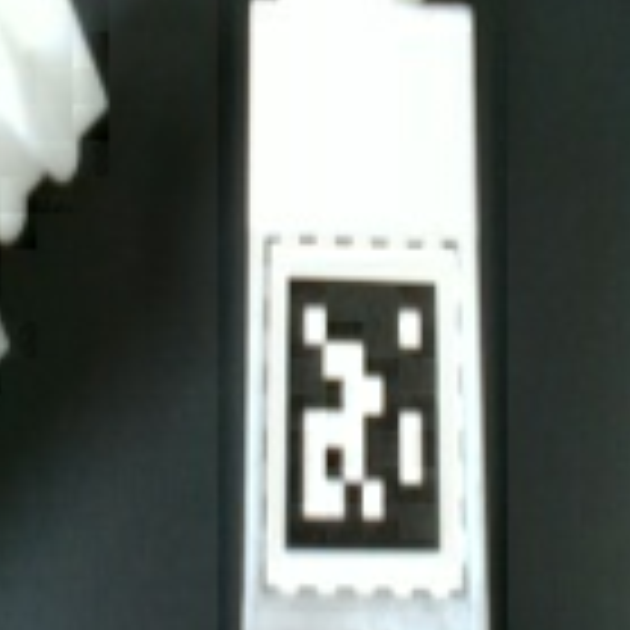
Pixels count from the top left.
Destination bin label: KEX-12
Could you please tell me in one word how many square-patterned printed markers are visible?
One
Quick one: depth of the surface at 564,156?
130 millimetres
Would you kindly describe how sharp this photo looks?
The photo looks soft and somewhat blurry, with little fine detail.
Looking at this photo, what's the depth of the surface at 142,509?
118 millimetres
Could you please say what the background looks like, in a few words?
A plain, dark surface
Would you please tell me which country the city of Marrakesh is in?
Marrakesh is in Morocco.
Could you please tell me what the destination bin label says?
The destination bin label says KEX-12.
